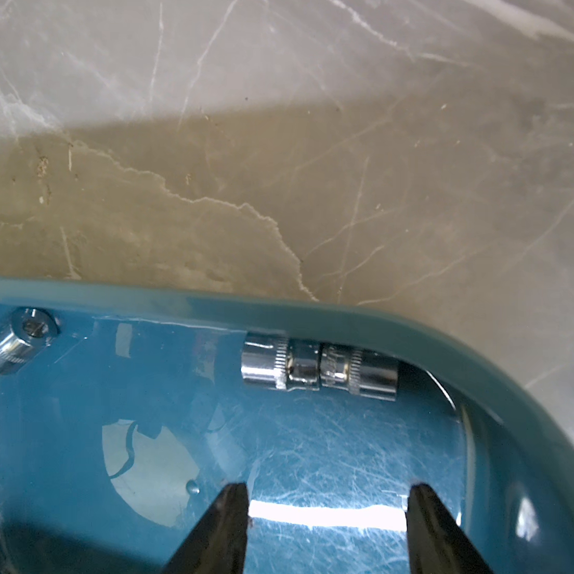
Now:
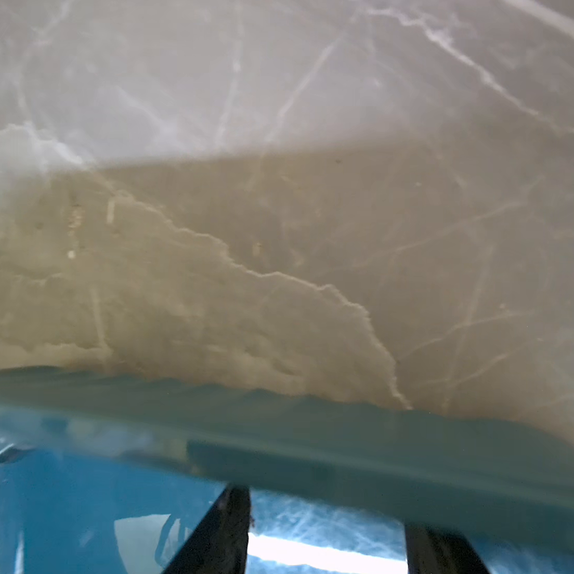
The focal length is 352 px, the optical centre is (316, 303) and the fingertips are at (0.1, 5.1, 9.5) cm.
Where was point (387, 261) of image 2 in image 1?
[289, 179]
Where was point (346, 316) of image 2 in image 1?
[260, 228]
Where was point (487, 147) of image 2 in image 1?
[359, 75]
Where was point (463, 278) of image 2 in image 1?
[347, 186]
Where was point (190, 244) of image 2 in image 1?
[135, 181]
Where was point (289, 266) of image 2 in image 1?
[214, 191]
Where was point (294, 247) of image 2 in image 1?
[216, 175]
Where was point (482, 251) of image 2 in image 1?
[360, 163]
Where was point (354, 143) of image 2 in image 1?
[258, 82]
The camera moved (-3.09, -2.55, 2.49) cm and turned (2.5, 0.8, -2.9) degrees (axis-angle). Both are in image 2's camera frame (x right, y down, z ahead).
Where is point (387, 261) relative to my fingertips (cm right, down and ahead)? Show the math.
In image 1: (289, 179)
Lens distortion: small
Corrected for the turn = (289, 179) rotated by (-2.5, -0.8, 2.9) degrees = (290, 195)
Parallax in x = 290 - 387 = -97 px
Pixels from centre = 290 - 316 = -26 px
Depth = (focal length * move right - pixels from centre * move ahead) / parallax = (352 * (-3.09) - (-26) * 2.49) / (-97) = (-1087.68 - (-64.74)) / (-97) = -1022.94 / (-97) = 10.5 cm
Right of the camera = (x - centre x) * depth / focal length = (387 - 316) * 10.5 / 352 = 2.1 cm
Down from the camera = (y - centre y) * depth / focal length = (261 - 303) * 10.5 / 352 = -1.3 cm
From the fingertips = (right, down, depth) - fingertips = (2.1, -1.3, 10.5) - (0.1, 5.1, 9.5) = (2.0, -6.4, 1.0) cm
Would the fingertips close on that exact spot? no
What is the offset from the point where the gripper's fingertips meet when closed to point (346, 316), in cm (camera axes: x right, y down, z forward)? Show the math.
In image 1: (260, 228)
Lens distortion: small
Corrected for the turn = (260, 228) rotated by (-2.5, -0.8, 2.9) degrees = (259, 241)
Parallax in x = 259 - 346 = -87 px
Pixels from centre = 259 - 316 = -57 px
Depth = (focal length * move right - pixels from centre * move ahead) / parallax = (352 * (-3.09) - (-57) * 2.49) / (-87) = (-1087.68 - (-141.93)) / (-87) = -945.75 / (-87) = 10.9 cm
Right of the camera = (x - centre x) * depth / focal length = (346 - 316) * 10.9 / 352 = 0.9 cm
Down from the camera = (y - centre y) * depth / focal length = (316 - 303) * 10.9 / 352 = 0.4 cm
From the fingertips = (right, down, depth) - fingertips = (0.9, 0.4, 10.9) - (0.1, 5.1, 9.5) = (0.8, -4.7, 1.4) cm
Would the fingertips close on that exact spot? no
